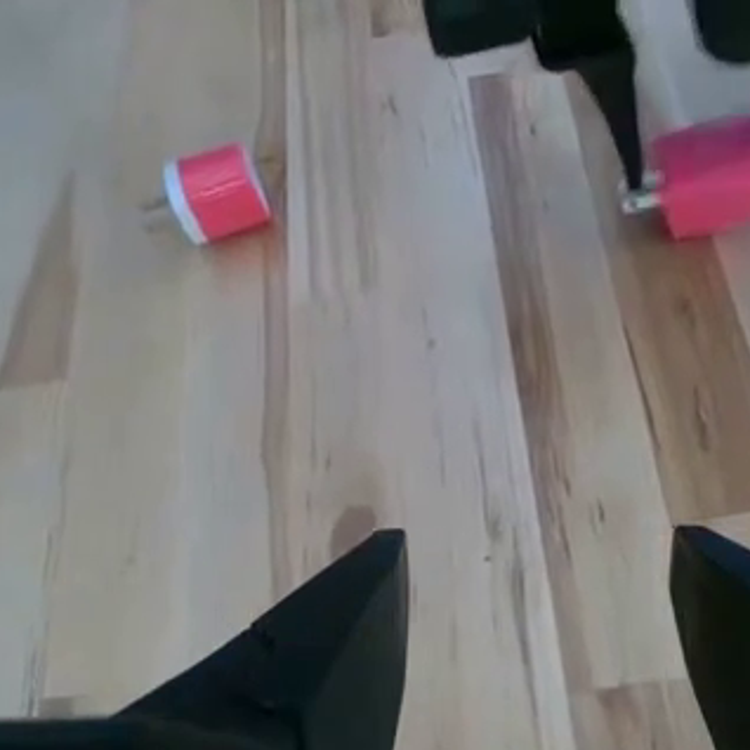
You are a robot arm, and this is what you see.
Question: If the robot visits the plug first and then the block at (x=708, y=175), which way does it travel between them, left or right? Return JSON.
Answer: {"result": "right"}

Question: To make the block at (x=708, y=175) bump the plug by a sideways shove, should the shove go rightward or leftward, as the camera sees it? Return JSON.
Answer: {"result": "leftward"}

